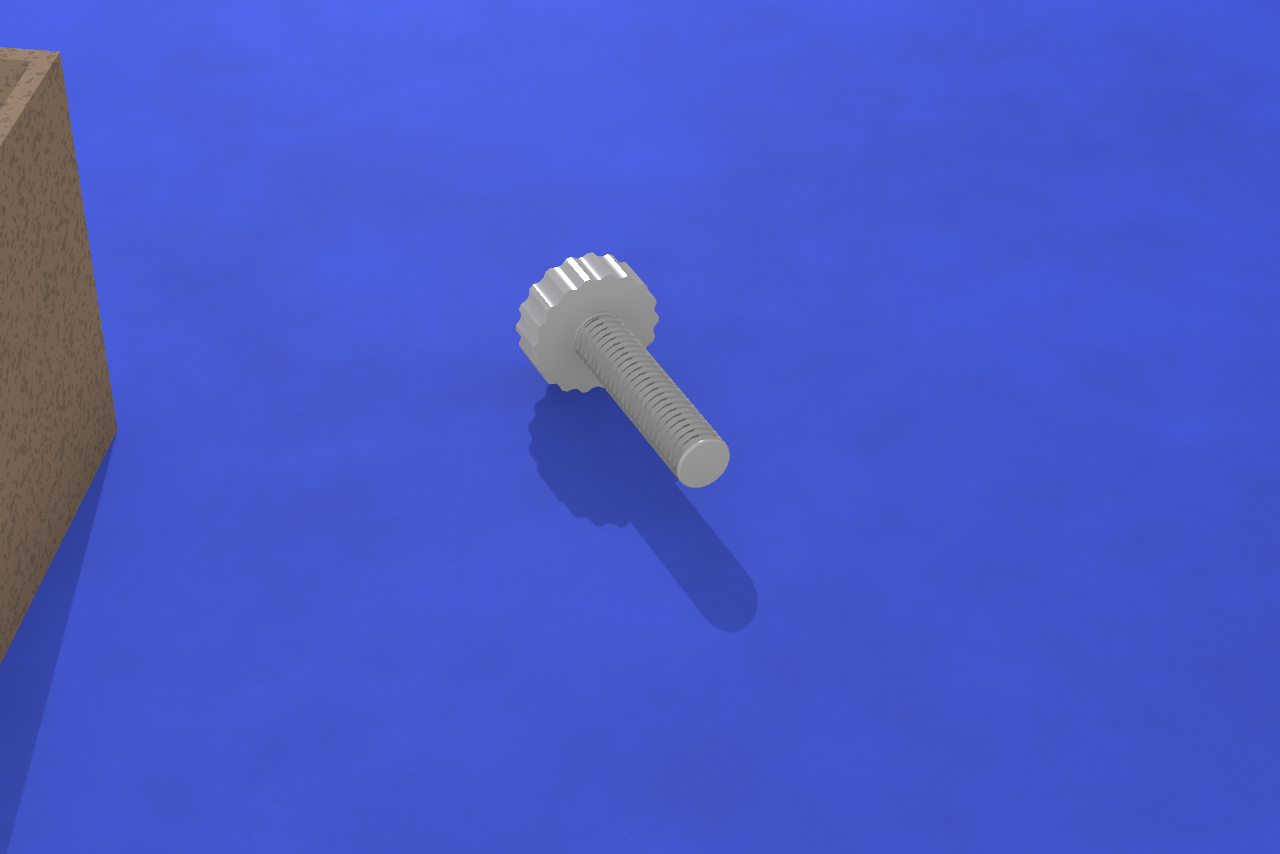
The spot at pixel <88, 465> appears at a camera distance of 76 cm.
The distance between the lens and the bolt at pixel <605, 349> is 77 cm.
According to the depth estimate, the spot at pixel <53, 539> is 74 cm from the camera.
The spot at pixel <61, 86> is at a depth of 71 cm.
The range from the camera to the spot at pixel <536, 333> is 77 cm.
